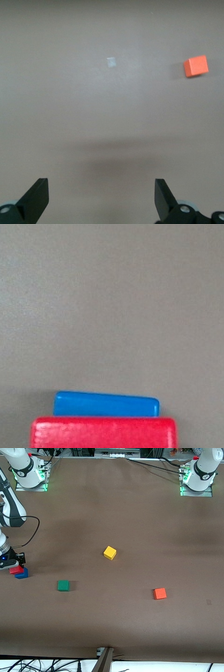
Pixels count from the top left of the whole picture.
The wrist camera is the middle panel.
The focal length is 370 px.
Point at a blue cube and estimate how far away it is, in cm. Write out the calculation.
Pixel: (106, 404)
Edges: (54, 403), (159, 405)
Apparent size = sqrt((159 - 54)**2 + (405 - 403)**2) = 105 px
Physical size ~ 5.0 cm
Depth = focal length * physical size / apparent size = 370 * 5.0 / 105 = 17.6 cm
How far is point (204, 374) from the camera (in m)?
0.225
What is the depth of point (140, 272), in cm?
22.7
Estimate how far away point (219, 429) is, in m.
0.223
